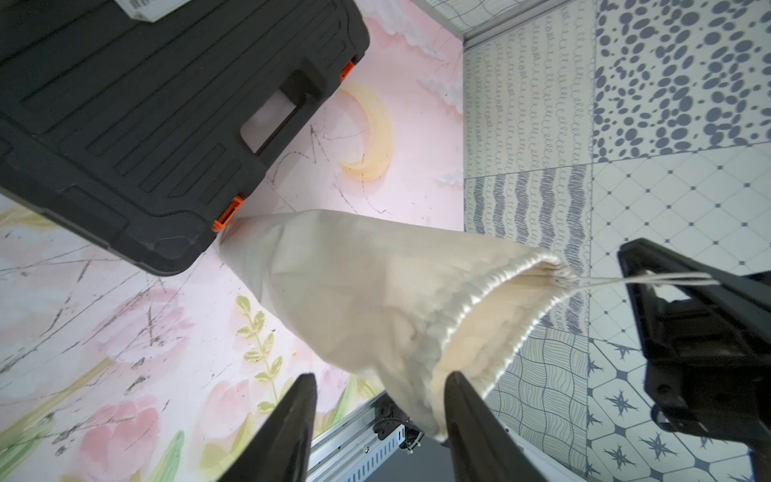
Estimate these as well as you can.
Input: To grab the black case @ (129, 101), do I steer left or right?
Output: Left
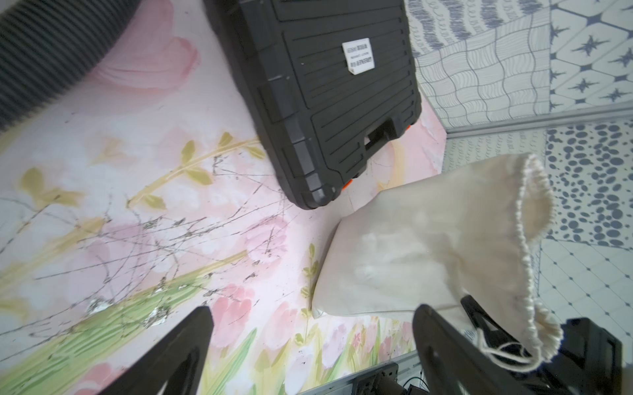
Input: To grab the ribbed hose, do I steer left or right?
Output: Left
